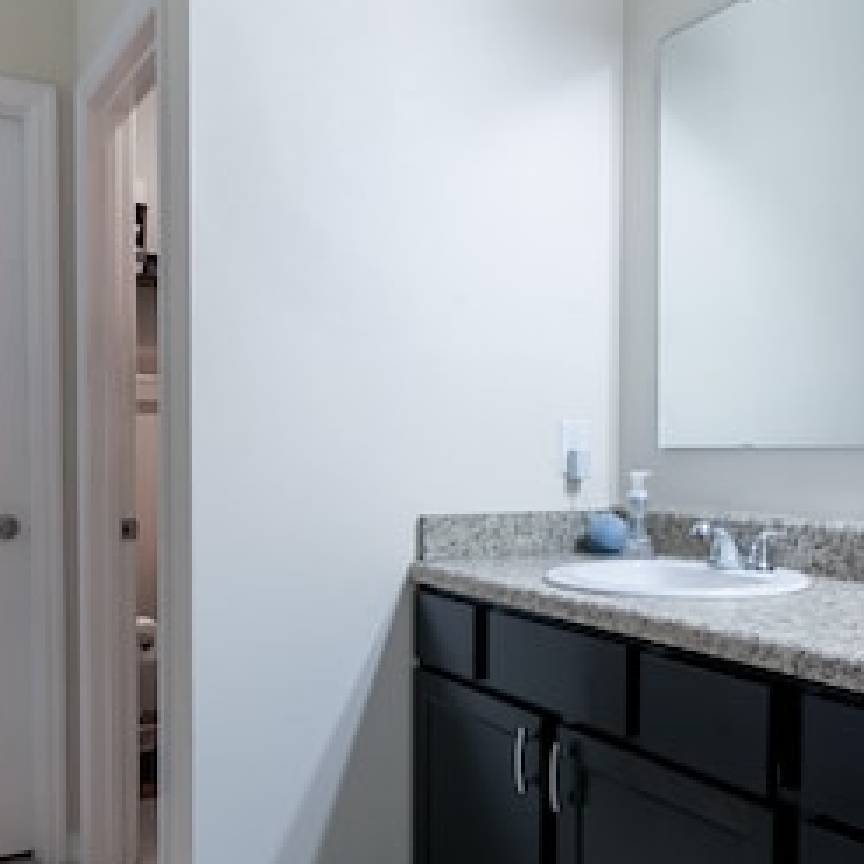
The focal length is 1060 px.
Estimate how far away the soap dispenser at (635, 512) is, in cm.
227.5
